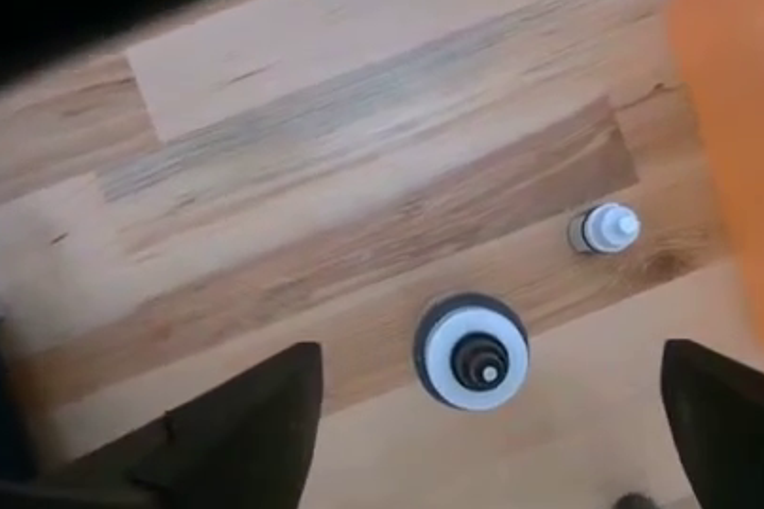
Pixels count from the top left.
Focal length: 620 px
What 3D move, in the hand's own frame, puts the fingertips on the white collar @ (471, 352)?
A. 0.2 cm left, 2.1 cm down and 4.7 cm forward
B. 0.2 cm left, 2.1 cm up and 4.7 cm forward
A.

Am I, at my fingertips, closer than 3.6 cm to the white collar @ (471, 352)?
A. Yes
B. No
B.

